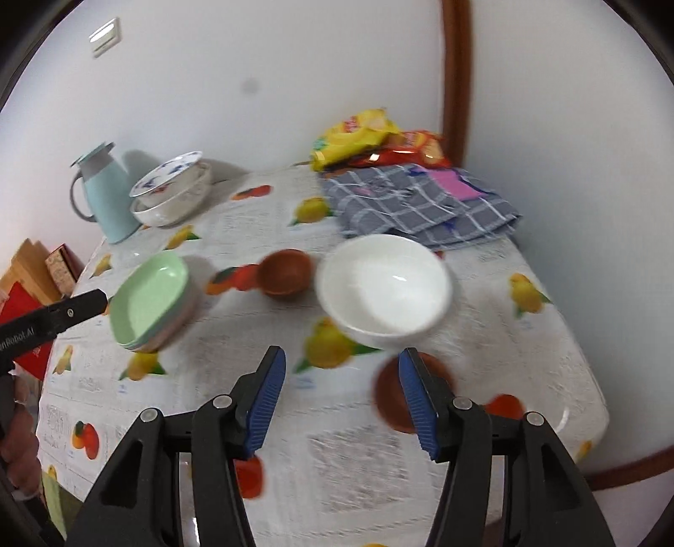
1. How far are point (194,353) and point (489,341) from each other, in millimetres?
About 331 millimetres
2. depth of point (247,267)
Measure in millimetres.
About 343 millimetres
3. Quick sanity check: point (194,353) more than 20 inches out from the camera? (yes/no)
No
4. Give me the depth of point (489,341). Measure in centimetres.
About 24.1 centimetres
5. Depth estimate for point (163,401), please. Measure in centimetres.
About 22.0 centimetres
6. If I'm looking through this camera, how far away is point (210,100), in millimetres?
About 415 millimetres
